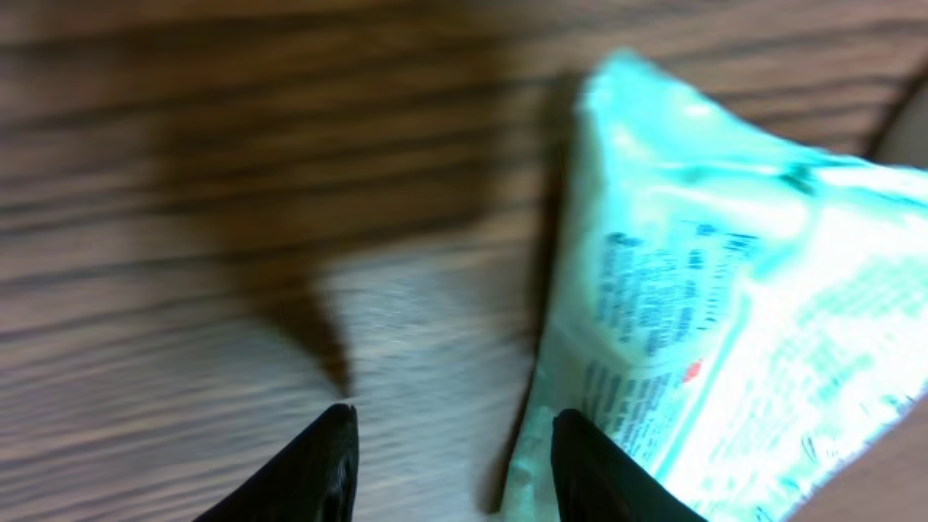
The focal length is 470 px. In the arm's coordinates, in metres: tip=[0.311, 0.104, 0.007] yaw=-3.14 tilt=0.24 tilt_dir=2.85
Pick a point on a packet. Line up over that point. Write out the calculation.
Packet: pixel (674, 297)
Spot straight below the gripper: (444, 380)
Error right in the picture ≈ 0.045 m
Error up in the picture ≈ 0.024 m
Picture right, in the arm's axes = (cos(yaw), sin(yaw)) = (cos(-3.14), sin(-3.14)) = (-1.000, -0.002)
Picture up, in the arm's axes = (-sin(yaw), cos(yaw)) = (0.002, -1.000)
Move = error right · picture right + error up · picture up = 0.045 · (-1.000, -0.002) + 0.024 · (0.002, -1.000) = (-0.045, -0.024) m
New position = tip + move = (0.311, 0.104) + (-0.045, -0.024) = (0.266, 0.080) m
Distance to move = √((-0.045)² + (-0.024)²) = 0.051 m
Lined up to begin with (within 0.02 m)? 0.051 ≥ 0.02, so no
